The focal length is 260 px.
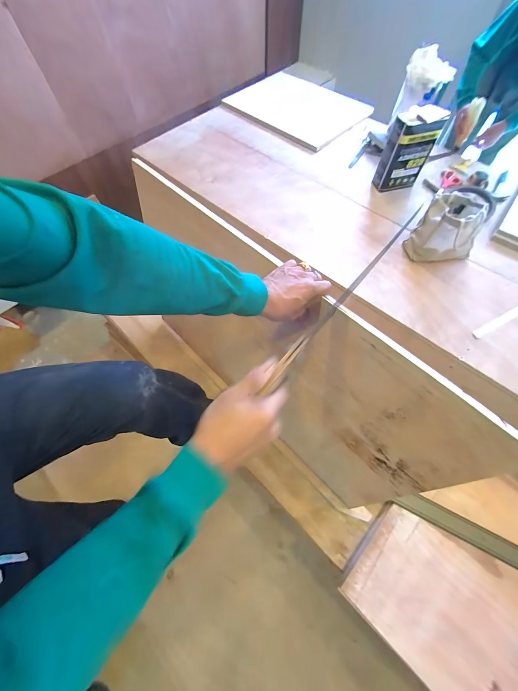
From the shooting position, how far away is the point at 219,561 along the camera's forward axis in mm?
1025

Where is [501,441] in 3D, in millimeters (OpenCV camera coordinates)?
(353, 141, 381)

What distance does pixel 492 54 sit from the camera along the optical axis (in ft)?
3.758

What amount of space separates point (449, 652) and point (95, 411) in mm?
1053

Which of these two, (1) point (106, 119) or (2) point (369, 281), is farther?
(1) point (106, 119)

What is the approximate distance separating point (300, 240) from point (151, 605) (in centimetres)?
147.5

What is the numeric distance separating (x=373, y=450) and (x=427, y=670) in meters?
0.601

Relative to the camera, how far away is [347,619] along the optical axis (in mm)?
959

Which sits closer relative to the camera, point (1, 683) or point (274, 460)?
point (1, 683)

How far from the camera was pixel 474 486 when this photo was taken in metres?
0.856

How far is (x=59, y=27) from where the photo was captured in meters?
1.041

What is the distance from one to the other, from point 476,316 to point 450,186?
25.07 inches

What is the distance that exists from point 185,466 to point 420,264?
3.344 feet

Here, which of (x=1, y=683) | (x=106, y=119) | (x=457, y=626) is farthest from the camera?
(x=106, y=119)

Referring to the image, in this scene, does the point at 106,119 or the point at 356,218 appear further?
the point at 106,119

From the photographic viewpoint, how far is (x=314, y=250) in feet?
3.266

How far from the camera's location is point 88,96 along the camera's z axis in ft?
4.182

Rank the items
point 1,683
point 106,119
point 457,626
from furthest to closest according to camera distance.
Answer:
point 106,119
point 457,626
point 1,683

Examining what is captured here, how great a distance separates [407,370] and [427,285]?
62.5 centimetres

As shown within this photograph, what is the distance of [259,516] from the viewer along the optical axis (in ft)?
3.583

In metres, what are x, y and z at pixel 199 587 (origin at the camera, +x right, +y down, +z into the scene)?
(-0.226, 0.914, 0.989)

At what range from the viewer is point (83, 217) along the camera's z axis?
242mm

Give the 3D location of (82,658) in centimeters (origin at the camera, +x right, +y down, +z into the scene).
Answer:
(-14.1, 24.9, 20.8)
